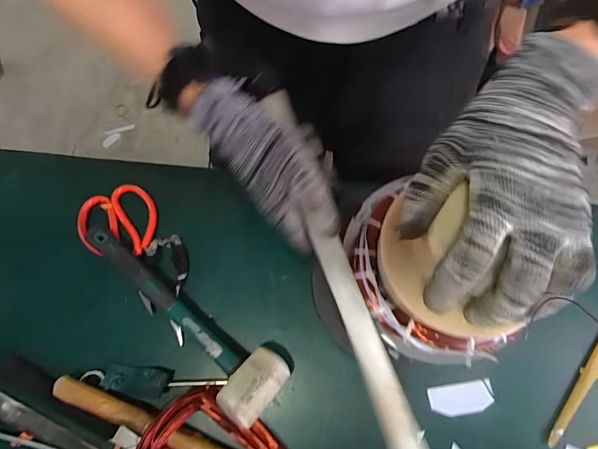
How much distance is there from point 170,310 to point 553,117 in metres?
0.38

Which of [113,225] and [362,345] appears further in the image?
[113,225]

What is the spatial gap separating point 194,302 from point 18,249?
0.23 metres

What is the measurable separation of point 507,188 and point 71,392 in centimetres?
43.8

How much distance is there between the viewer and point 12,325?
44.2 centimetres

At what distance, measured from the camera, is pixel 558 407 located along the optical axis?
0.41 m

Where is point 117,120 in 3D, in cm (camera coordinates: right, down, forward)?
(-63.5, -36.3, 131.0)

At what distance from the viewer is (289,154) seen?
0.907 feet

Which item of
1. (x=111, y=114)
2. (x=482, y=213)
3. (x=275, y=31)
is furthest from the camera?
(x=111, y=114)

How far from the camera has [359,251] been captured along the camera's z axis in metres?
0.29

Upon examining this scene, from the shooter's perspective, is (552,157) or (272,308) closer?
(552,157)

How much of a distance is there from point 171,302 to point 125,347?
0.266 ft

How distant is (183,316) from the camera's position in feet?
1.35

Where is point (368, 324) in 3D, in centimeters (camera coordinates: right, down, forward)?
(5.2, 7.4, 28.0)

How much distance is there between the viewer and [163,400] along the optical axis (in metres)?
0.42

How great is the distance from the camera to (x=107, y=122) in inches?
51.40

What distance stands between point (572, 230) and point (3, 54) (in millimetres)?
1856

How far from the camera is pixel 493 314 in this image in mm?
198

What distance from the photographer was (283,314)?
1.473 ft

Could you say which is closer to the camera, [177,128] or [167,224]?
[167,224]

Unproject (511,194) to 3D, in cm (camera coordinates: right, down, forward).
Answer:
(10.8, -1.5, 19.0)

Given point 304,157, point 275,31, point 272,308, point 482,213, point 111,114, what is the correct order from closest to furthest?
point 482,213 < point 304,157 < point 275,31 < point 272,308 < point 111,114

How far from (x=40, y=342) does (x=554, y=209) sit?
1.713ft
